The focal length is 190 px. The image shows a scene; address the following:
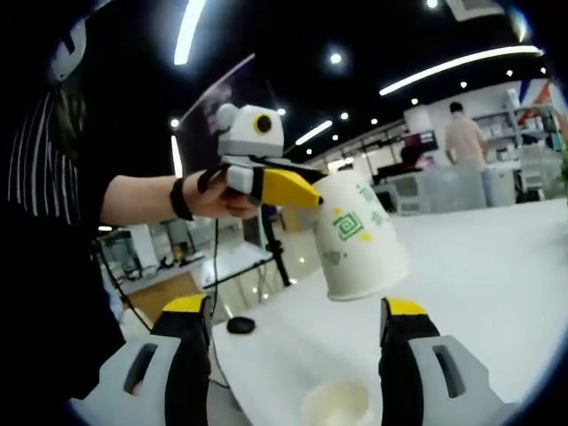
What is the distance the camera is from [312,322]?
428mm

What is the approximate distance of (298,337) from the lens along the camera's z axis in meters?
0.383

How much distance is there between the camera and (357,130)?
4898mm

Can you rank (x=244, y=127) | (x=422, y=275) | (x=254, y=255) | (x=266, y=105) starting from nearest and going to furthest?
(x=244, y=127) < (x=422, y=275) < (x=266, y=105) < (x=254, y=255)

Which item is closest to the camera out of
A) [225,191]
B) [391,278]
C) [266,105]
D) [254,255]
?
[391,278]

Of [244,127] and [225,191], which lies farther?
[225,191]

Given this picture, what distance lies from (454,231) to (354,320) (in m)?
0.599

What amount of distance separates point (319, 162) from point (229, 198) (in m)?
5.914

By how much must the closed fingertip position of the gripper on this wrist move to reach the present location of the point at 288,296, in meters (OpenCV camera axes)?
(-0.028, 0.219, 0.477)

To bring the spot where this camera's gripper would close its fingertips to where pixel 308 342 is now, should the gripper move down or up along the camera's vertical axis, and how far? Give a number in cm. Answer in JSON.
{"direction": "down", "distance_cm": 22.9}

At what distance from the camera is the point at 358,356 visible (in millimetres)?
271

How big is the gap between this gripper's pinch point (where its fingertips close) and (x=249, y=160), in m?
0.156

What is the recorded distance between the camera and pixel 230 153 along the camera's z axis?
0.664ft

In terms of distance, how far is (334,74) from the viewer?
8.324 feet

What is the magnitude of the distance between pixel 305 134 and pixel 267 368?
501.3cm

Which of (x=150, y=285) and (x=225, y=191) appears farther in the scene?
(x=150, y=285)

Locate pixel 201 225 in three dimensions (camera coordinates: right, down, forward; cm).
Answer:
(-276.0, 27.8, 518.9)

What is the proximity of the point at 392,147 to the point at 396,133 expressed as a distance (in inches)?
18.90

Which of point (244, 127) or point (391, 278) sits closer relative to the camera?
point (391, 278)

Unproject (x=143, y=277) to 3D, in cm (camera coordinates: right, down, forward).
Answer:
(-165.1, 66.7, 149.7)

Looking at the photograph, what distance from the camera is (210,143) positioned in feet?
2.142

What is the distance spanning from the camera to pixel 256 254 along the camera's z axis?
0.689 m

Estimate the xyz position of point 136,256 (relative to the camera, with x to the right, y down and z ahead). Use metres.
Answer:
(-4.430, 1.134, 3.828)

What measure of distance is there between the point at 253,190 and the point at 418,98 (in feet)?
17.754

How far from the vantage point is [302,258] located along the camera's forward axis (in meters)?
3.421

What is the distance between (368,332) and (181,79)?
2.823m

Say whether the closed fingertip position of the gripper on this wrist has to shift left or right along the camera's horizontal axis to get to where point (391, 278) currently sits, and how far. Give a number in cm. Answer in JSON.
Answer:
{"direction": "right", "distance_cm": 5.1}
